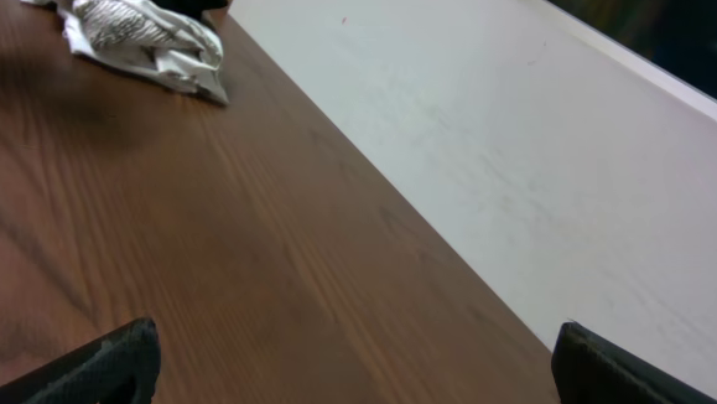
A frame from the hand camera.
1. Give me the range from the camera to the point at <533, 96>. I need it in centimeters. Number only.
59.2
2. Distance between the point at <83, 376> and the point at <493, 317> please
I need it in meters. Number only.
0.560
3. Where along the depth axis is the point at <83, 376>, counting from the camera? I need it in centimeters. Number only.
6.9
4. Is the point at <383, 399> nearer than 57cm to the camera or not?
yes
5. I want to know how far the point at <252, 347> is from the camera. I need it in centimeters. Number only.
29.3
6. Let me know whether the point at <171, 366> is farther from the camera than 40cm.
no
